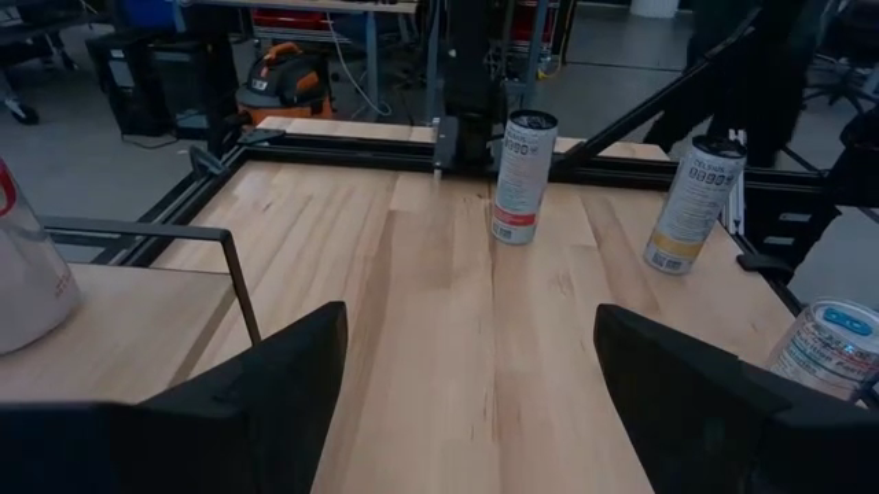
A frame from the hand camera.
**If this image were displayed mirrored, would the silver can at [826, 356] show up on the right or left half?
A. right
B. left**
B. left

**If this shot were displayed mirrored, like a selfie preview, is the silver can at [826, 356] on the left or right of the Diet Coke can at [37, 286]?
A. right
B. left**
B. left

